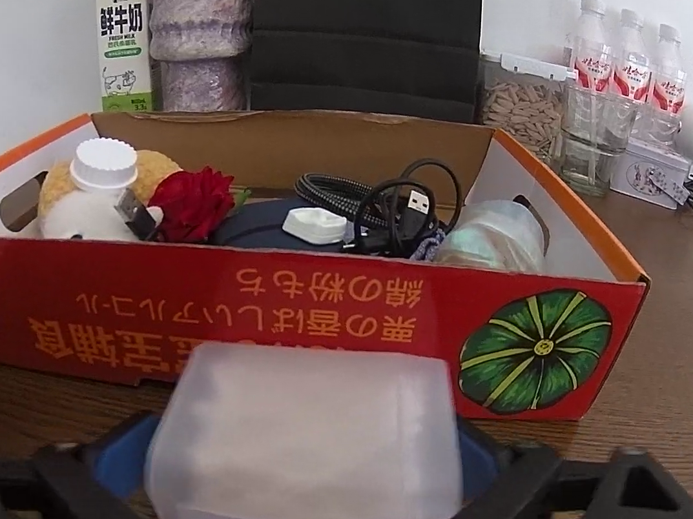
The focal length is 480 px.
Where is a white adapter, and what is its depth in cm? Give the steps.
Pixel: (313, 223)
Endpoints: (287, 214), (345, 238)
Span in pixels = √((345 − 287)² + (238 − 214)²) = 63 px
Real span ≈ 2.9 cm
Distance from the camera = focal length × real span ÷ span in pixels = 480 × 2.9 ÷ 63 = 22.1 cm
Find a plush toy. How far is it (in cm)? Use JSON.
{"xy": [84, 209], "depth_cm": 23.3}
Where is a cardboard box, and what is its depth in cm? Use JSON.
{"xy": [271, 315], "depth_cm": 16.0}
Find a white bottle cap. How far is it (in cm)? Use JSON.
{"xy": [103, 164], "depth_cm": 24.5}
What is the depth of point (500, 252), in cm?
20.0
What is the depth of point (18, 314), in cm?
17.6
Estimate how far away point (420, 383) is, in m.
0.134
